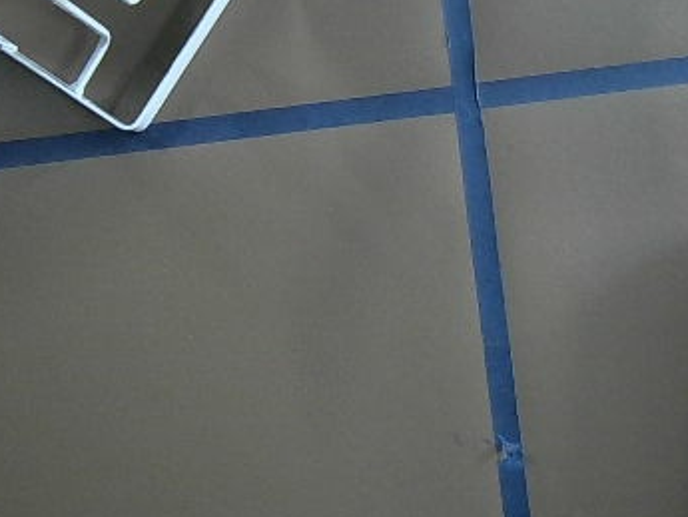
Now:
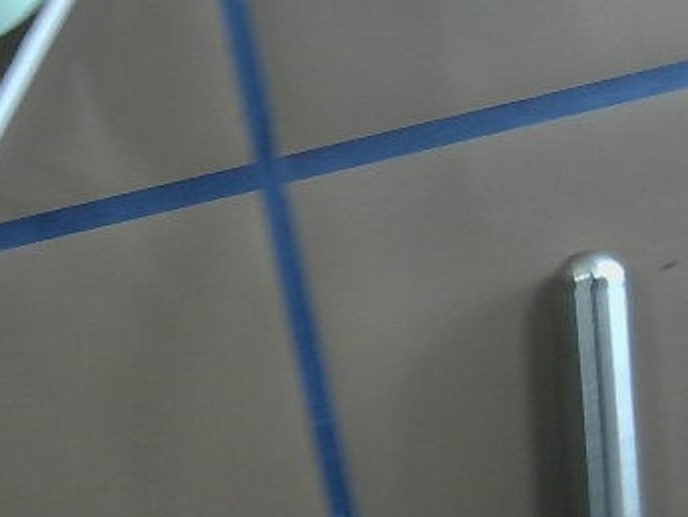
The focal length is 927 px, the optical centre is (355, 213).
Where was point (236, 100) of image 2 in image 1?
[443, 22]
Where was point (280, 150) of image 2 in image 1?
[479, 76]
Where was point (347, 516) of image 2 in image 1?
[512, 436]
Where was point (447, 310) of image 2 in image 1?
[627, 249]
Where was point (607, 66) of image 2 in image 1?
out of view
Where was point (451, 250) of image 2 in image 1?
[638, 191]
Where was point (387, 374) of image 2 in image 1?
[562, 305]
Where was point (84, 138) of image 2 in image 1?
[293, 44]
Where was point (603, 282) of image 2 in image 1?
out of view
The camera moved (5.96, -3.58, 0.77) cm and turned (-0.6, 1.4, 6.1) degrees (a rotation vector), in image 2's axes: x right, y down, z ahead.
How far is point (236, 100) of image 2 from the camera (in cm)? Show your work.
Same point in image 1: (443, 22)
Lens distortion: small
With the camera's turn undone = (443, 22) rotated by (0.6, -1.4, -6.1) degrees = (399, 5)
Shift in x = 399 − 236 = 163 px
Pixels from centre = 399 − 355 = 44 px
Depth = (focal length × move right − pixels from centre × move ahead) ÷ shift = (927 × 5.96 − 44 × 0.77) ÷ 163 = (5524.92 − 33.88) ÷ 163 = 5491.04 ÷ 163 = 33.7 cm
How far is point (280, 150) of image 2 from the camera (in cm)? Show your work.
Same point in image 1: (479, 76)
Lens distortion: small
With the camera's turn undone = (479, 76) rotated by (0.6, -1.4, -6.1) degrees = (441, 55)
Shift in x = 441 − 280 = 161 px
Pixels from centre = 441 − 355 = 86 px
Depth = (focal length × move right − pixels from centre × move ahead) ÷ shift = (927 × 5.96 − 86 × 0.77) ÷ 161 = (5524.92 − 66.22) ÷ 161 = 5458.7 ÷ 161 = 33.9 cm
